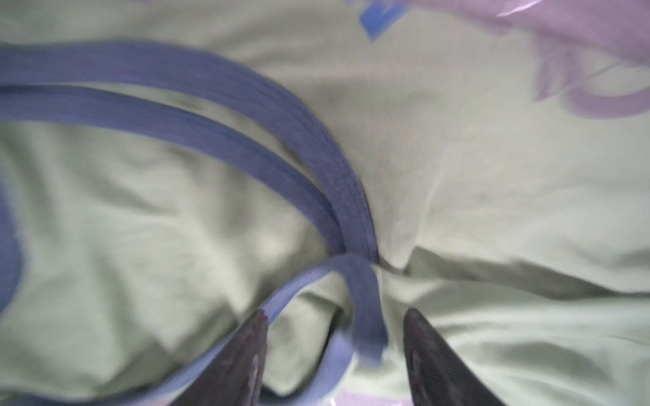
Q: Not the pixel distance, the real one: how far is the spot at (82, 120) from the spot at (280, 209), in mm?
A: About 106 mm.
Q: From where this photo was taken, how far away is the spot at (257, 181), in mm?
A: I'd estimate 130 mm.
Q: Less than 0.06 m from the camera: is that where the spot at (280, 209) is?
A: no
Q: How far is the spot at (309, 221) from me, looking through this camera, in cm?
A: It's roughly 14 cm from the lens.
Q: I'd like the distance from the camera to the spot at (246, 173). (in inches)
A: Roughly 5 in from the viewpoint.
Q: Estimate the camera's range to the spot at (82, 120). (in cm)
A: Estimated at 11 cm.
